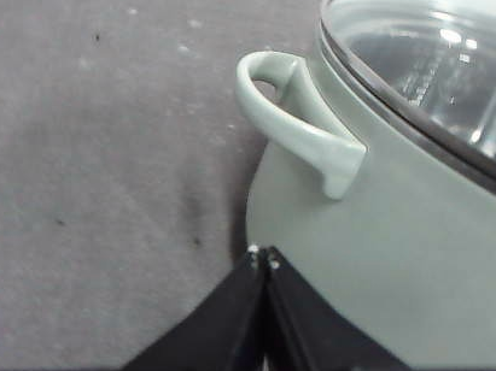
**The pot at column 445, row 181 — how far ahead of the fingertips along the approach axis? Give it in metres. Answer in JSON.**
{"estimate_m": 0.044}

**Is the pot at column 445, row 181 rightward of where the gripper currently is? Answer in JSON.**
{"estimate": true}

**vertical distance from gripper axis to the pot at column 445, row 181 (end-effector frame)? Give it in metres. Answer in JSON. Positive means down.**
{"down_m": -0.004}

